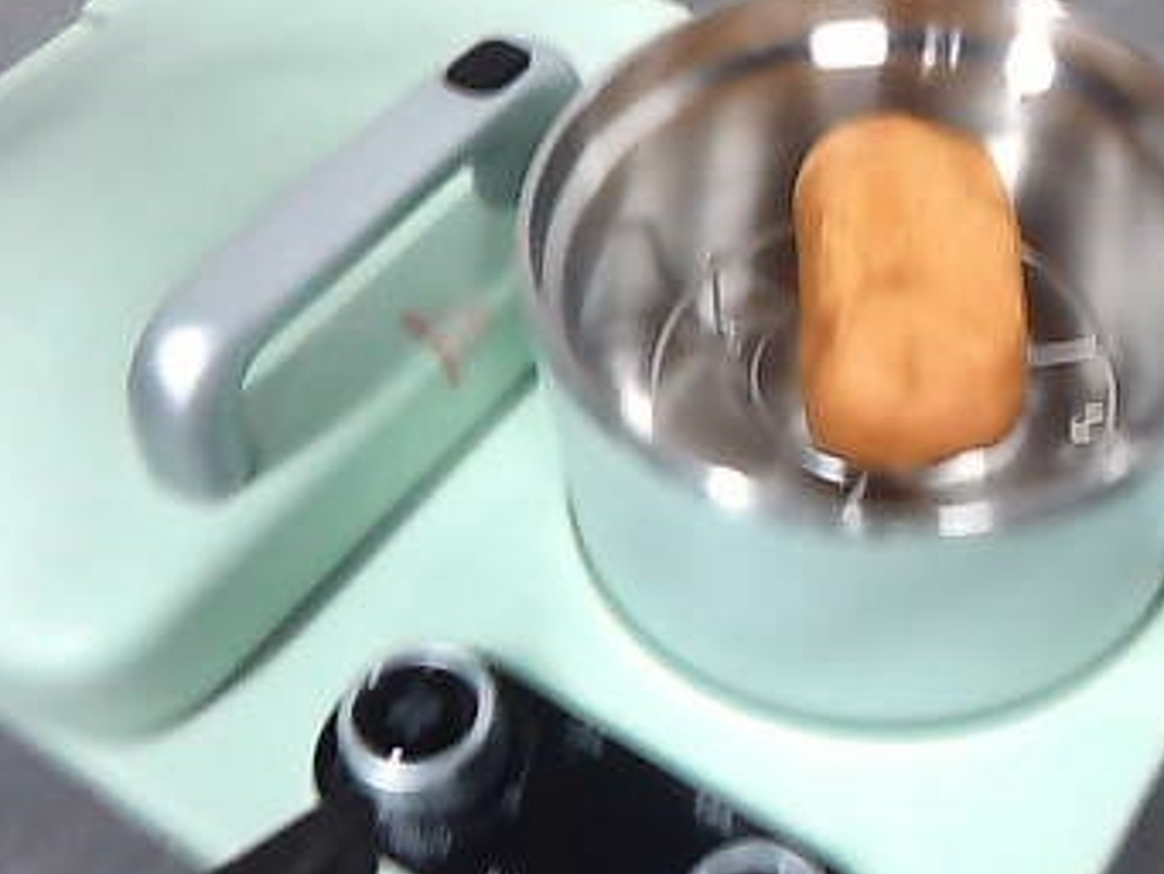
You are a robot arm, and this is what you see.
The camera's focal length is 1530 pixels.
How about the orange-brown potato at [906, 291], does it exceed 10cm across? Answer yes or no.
No.
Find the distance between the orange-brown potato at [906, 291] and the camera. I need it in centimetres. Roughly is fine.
31cm.
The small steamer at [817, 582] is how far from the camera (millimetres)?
293mm.
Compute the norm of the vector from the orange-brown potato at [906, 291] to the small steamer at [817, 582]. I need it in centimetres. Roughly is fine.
6cm.
